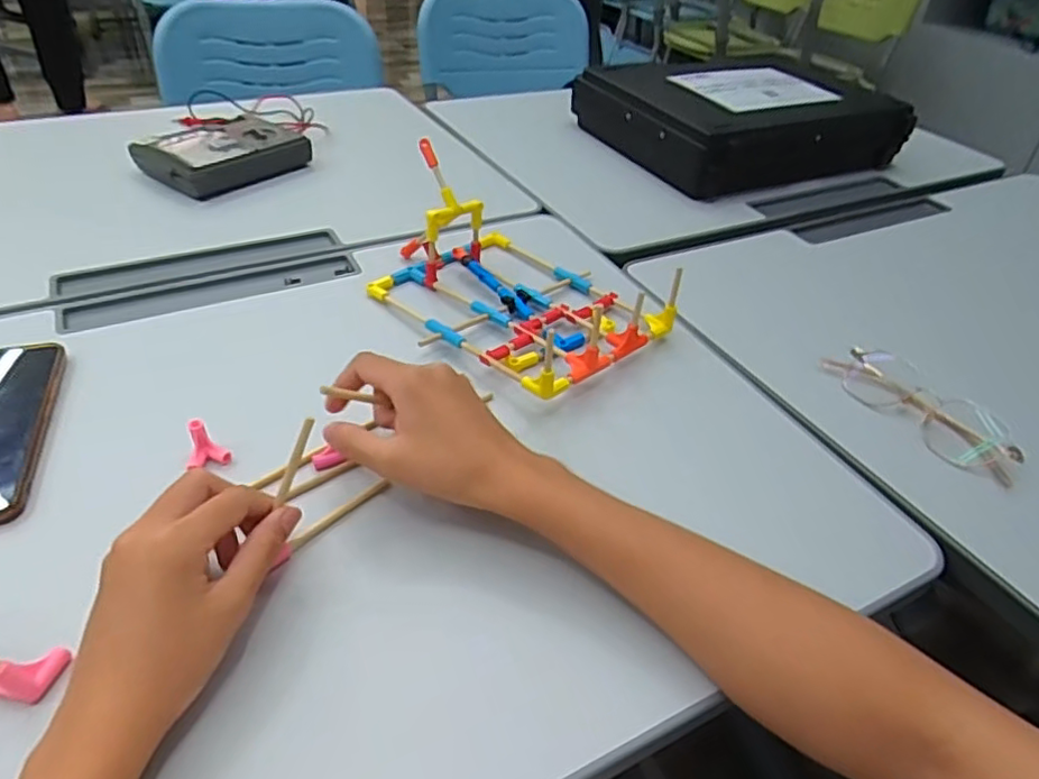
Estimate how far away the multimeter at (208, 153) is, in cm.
76.3
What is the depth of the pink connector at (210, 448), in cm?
43.2
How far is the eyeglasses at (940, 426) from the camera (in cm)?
51.3
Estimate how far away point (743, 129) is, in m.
0.876
